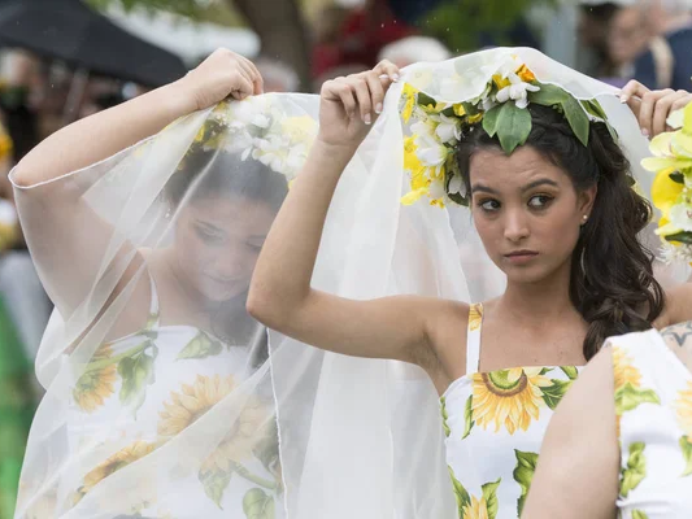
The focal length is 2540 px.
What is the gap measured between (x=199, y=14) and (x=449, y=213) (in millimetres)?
9473

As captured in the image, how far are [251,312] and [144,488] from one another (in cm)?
48

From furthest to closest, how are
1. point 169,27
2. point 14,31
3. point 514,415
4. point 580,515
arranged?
point 169,27 > point 14,31 > point 514,415 > point 580,515

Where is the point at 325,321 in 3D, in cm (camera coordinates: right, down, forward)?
(-4, 13, 538)

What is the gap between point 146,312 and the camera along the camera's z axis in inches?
228

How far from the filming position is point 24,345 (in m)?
12.5

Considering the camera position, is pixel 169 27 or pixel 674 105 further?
pixel 169 27

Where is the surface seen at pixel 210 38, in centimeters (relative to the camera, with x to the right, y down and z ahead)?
(-95, -155, 1782)

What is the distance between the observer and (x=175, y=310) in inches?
228

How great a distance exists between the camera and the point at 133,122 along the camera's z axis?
572 cm

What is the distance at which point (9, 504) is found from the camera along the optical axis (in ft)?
37.3

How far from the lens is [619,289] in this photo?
207 inches

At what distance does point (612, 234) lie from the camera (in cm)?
529

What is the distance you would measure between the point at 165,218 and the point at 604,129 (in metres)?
1.09

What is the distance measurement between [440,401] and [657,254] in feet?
2.28

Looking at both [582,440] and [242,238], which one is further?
[242,238]

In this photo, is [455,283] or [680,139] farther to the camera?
[455,283]

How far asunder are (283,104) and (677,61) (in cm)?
553

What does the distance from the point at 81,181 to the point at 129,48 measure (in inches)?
338

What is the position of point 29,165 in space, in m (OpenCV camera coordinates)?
(-0.70, -0.21, 5.61)

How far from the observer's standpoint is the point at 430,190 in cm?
562

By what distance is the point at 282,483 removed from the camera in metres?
5.63

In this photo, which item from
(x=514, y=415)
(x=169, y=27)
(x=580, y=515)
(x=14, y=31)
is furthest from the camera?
(x=169, y=27)
